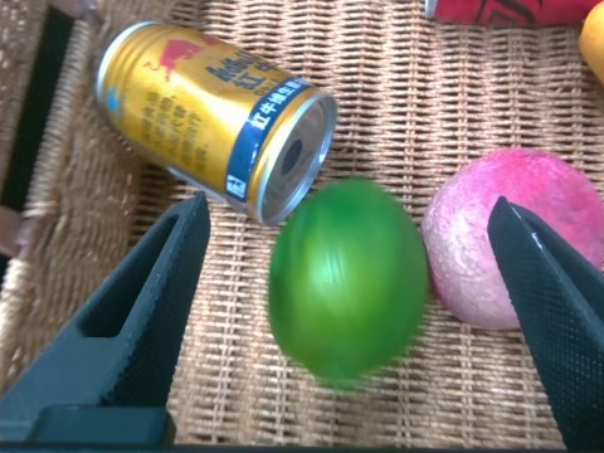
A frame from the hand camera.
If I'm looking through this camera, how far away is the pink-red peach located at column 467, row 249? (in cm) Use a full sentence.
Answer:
The pink-red peach located at column 467, row 249 is at a depth of 14.2cm.
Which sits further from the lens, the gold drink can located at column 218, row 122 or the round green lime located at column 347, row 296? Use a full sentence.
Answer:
Of the round green lime located at column 347, row 296 and the gold drink can located at column 218, row 122, the more remote from the camera is the gold drink can.
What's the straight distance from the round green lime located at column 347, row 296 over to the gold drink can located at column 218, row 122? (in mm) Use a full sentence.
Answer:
The round green lime located at column 347, row 296 and the gold drink can located at column 218, row 122 sit about 85mm from each other.
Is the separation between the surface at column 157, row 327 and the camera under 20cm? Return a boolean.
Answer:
True
